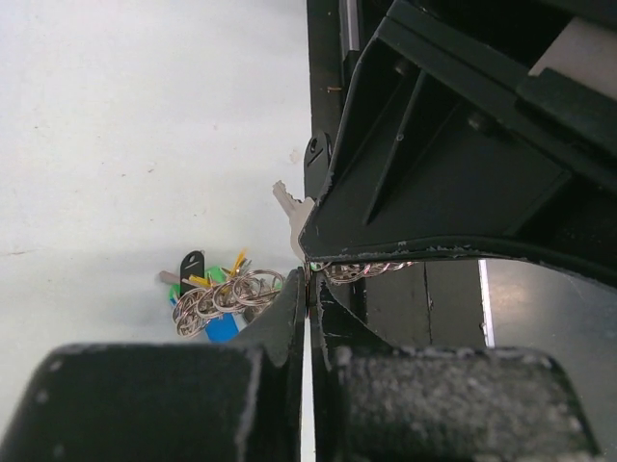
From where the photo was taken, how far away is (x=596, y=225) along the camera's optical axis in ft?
0.221

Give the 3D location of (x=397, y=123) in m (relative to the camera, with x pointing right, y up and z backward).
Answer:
(0.025, 0.032, -0.108)

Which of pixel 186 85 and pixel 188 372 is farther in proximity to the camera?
pixel 186 85

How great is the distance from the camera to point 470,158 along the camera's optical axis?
8.8 cm

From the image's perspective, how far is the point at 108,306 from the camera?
27.8 centimetres

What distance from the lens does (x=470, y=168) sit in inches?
3.47

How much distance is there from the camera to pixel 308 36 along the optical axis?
37.3cm

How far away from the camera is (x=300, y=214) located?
160 mm

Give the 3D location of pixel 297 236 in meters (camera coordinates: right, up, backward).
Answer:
(-0.006, -0.001, -0.156)

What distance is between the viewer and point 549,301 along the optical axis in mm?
380

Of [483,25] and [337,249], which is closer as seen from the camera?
[483,25]

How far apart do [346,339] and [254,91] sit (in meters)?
0.301

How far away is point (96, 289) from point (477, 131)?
28.2 centimetres

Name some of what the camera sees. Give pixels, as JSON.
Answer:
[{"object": "keyring", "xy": [359, 270]}]

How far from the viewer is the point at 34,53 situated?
293mm

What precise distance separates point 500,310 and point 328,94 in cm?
27.0

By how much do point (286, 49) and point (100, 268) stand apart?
0.824ft

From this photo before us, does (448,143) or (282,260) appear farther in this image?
(282,260)
